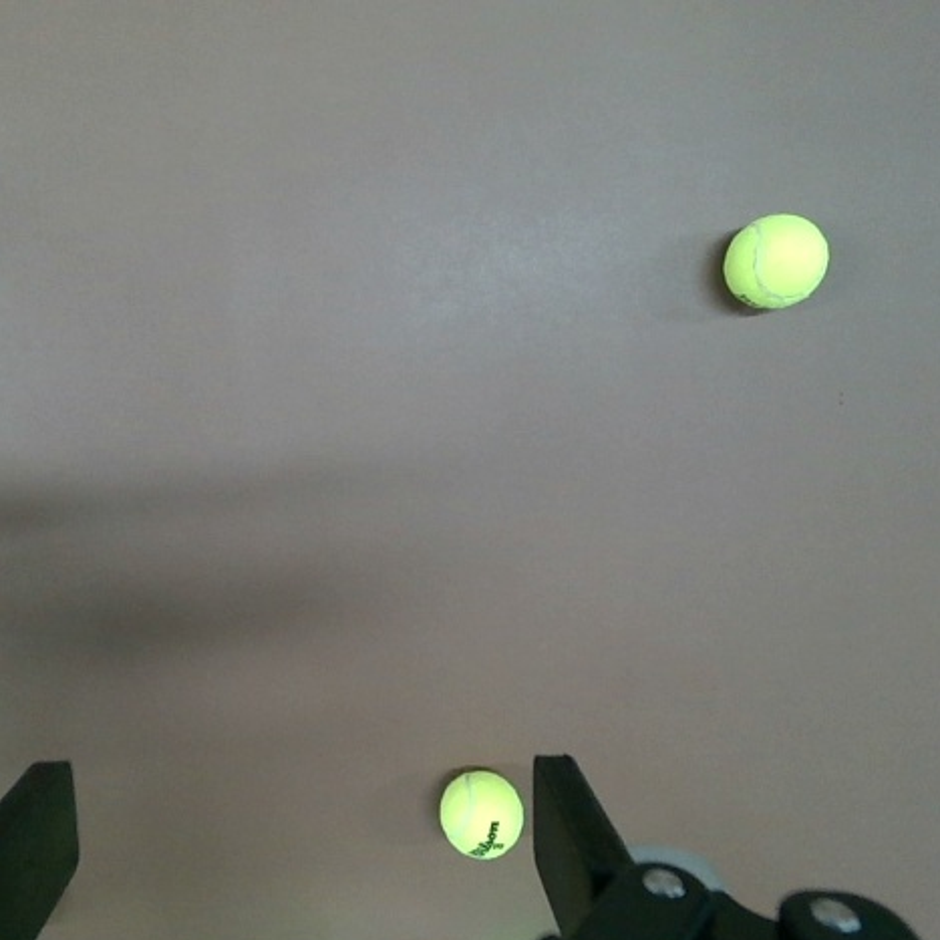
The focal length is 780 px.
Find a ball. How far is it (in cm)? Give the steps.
Location: (775, 262)
Endpoints: (743, 228), (807, 292)
Apparent size = √((807 − 743)² + (292 − 228)²) = 91 px
Real size ≈ 6.4 cm
Distance from the camera = focal length × real size ÷ apparent size = 780 × 6.4 ÷ 91 = 54.9 cm
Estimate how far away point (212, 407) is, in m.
0.64
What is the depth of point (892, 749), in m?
0.66
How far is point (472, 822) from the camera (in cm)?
63.0
